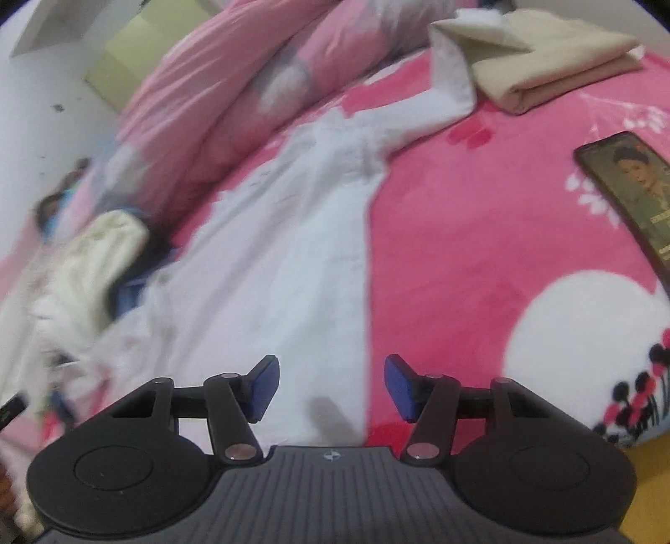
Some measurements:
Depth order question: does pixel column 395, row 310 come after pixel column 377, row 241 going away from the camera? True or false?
false

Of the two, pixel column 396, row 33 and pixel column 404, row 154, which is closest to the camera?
It's pixel column 404, row 154.

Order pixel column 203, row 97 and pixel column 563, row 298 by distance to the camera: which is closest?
It looks like pixel column 563, row 298 is nearer.

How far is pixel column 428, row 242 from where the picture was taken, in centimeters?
The depth is 22.8 centimetres.

